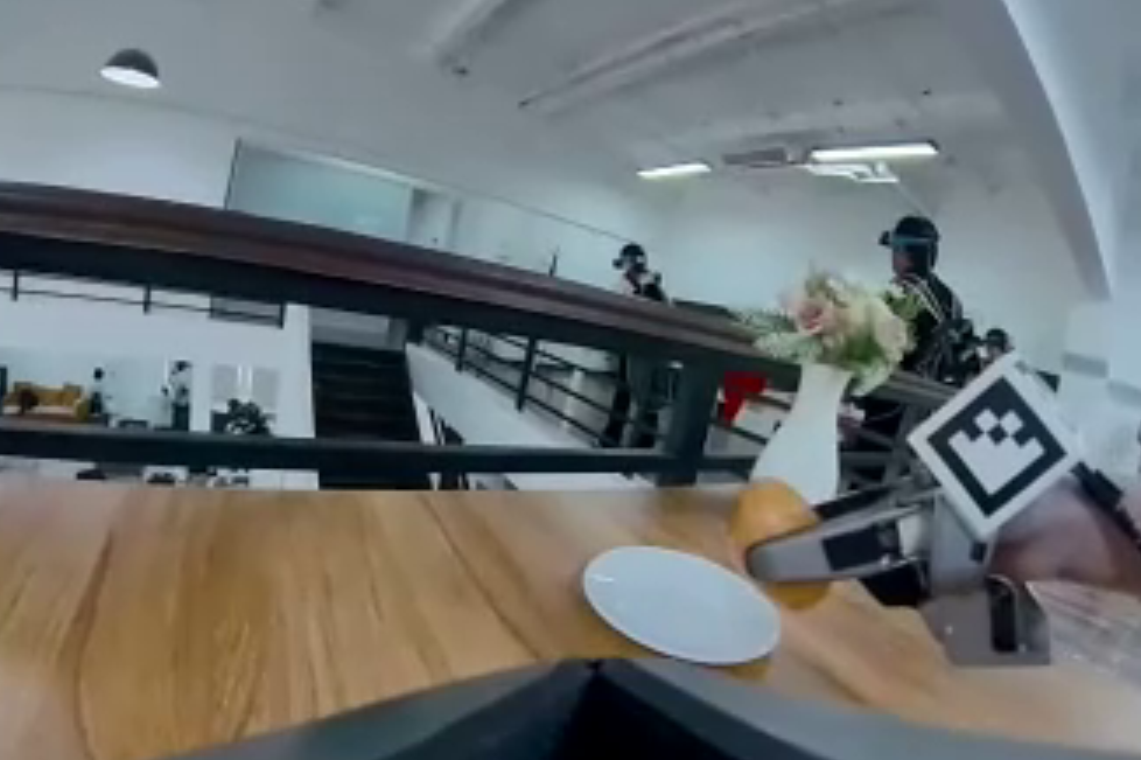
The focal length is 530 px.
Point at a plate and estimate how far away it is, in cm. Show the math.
Position in the image: (677, 604)
Edge pixels: (584, 573), (777, 638)
Apparent span = sqrt((777 - 584)^2 + (638 - 573)^2) = 204 px
Physical span: about 15.5 cm
Depth = focal length * physical span / apparent span = 530 * 15.5 / 204 = 40.3 cm
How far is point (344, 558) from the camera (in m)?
0.360
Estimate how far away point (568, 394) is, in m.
3.506
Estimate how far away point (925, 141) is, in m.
3.513
